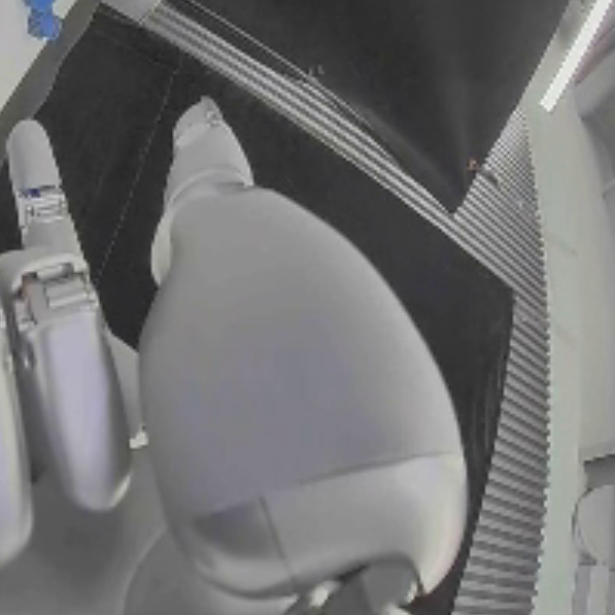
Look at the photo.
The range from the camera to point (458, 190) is 1289 millimeters.
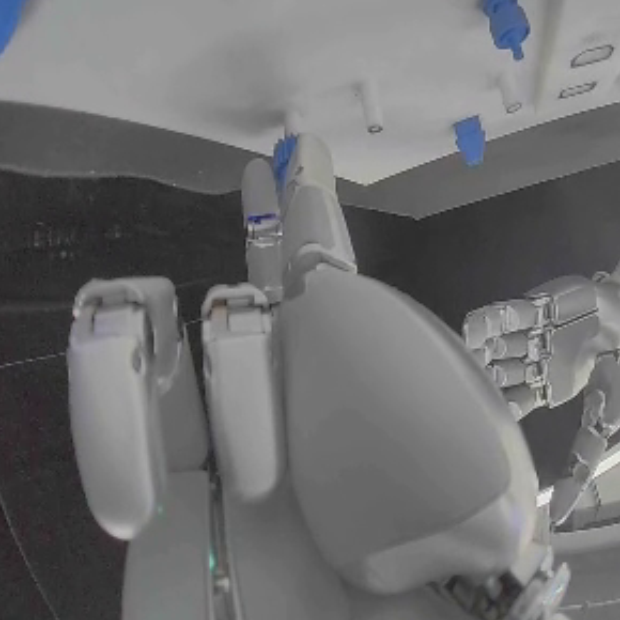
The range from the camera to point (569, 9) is 52 millimeters.
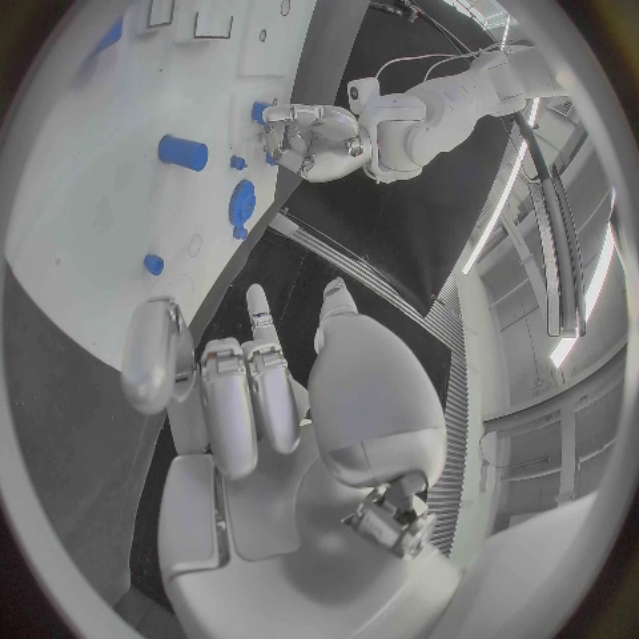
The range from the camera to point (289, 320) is 808 millimeters.
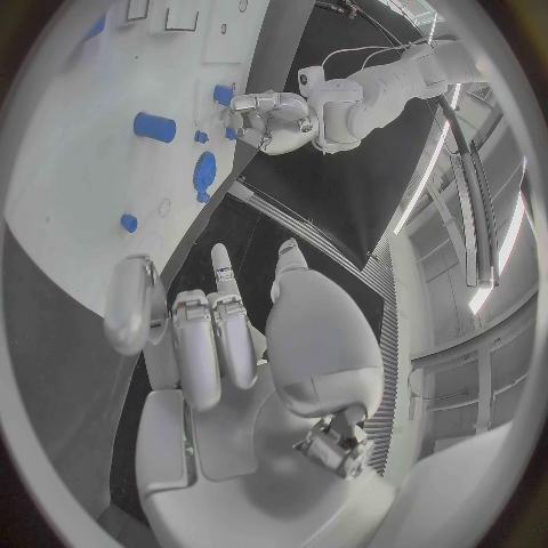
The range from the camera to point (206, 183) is 249 millimeters.
